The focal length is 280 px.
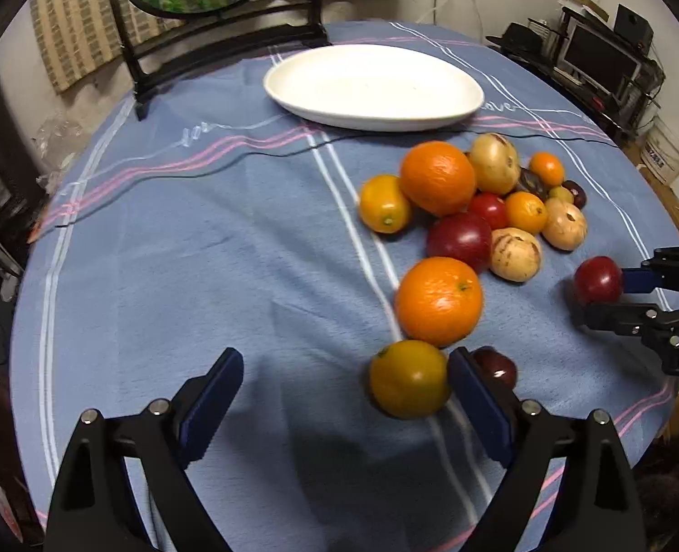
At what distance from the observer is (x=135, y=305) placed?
0.16 m

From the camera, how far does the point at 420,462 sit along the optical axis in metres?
0.11

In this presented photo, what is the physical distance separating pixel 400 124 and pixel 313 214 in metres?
0.11

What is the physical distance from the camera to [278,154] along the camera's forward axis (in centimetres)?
22.8

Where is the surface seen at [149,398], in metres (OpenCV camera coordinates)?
(-0.118, 0.076, 0.131)

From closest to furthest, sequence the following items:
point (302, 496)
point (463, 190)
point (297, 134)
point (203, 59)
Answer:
point (302, 496) → point (463, 190) → point (297, 134) → point (203, 59)

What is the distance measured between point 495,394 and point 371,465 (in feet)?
0.25

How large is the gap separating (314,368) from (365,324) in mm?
37

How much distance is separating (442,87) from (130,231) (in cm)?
38.9

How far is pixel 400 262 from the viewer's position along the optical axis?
6.79 inches

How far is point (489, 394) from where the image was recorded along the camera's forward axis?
0.242 feet

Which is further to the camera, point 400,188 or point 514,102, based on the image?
point 514,102

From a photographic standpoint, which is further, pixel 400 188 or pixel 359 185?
pixel 359 185

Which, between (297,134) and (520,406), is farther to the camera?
(297,134)

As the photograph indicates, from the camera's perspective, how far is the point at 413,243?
17.9 cm

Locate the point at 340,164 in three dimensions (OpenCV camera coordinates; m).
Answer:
(0.001, -0.093, 0.221)

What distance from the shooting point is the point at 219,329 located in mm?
153

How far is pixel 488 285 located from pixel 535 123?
28.9cm

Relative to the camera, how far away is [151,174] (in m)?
0.22

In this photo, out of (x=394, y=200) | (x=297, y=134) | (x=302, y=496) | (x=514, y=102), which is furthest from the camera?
(x=514, y=102)

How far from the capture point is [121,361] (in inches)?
5.55

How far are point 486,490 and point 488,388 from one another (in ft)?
0.28

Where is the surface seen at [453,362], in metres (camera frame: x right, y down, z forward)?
(0.046, 0.035, 0.102)
